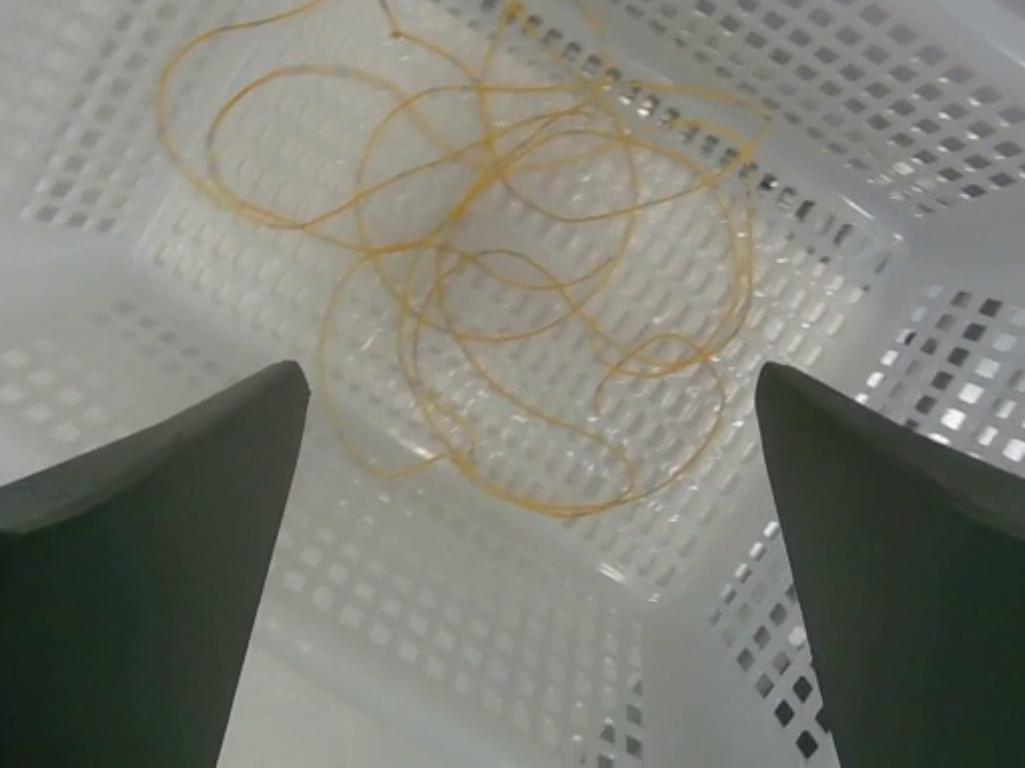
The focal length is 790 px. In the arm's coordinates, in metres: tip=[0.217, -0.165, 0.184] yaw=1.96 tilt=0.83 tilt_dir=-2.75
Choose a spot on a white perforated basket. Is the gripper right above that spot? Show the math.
White perforated basket: pixel (963, 201)
Going straight down, the gripper lands at: (532, 319)
Gap right in the image ~ 0.155 m
Gap up in the image ~ 0.046 m
Image right, in the arm's axes = (cos(yaw), sin(yaw)) = (cos(1.96), sin(1.96)) = (-0.379, 0.925)
Image up, in the arm's axes = (-sin(yaw), cos(yaw)) = (-0.925, -0.379)
Move = gap right * image right + gap up * image up = 0.155 * (-0.379, 0.925) + 0.046 * (-0.925, -0.379) = (-0.101, 0.126) m
New position = tip + move = (0.217, -0.165) + (-0.101, 0.126) = (0.116, -0.039) m
Length of the move = sqrt((-0.101)**2 + 0.126**2) = 0.161 m
Lined up (within 0.02 m)? 0.161 >= 0.02, so no
